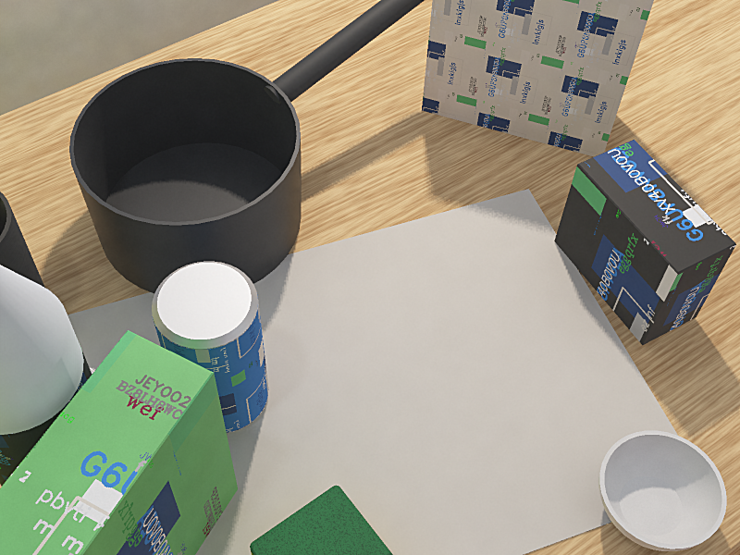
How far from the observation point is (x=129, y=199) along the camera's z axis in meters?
0.797

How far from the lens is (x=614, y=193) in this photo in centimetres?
69.6

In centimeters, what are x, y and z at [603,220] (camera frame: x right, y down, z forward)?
(17.2, -4.2, 71.1)

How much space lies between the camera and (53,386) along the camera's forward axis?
0.503 m

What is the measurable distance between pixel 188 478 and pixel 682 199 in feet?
1.301

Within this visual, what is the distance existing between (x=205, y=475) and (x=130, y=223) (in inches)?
7.66

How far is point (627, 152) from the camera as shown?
2.362 feet

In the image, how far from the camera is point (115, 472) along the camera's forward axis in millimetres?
491

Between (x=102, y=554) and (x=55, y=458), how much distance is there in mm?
55

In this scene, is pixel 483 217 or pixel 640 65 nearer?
pixel 483 217

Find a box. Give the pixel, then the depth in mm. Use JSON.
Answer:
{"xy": [641, 240], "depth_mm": 679}

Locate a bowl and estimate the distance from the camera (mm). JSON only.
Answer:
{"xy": [661, 490], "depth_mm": 660}

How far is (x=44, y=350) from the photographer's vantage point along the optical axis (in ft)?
1.606

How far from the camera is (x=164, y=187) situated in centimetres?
80.6

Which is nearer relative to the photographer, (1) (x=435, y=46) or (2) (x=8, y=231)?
(2) (x=8, y=231)

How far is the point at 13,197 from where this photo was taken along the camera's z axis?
0.802 meters

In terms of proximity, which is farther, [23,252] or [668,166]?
[668,166]

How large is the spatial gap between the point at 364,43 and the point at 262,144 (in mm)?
123

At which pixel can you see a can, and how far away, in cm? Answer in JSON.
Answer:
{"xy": [216, 333], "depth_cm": 58.5}

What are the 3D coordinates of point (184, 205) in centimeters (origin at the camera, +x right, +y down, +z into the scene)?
(-15.3, -5.9, 79.5)

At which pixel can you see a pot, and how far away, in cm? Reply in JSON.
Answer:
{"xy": [203, 158], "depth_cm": 82.6}
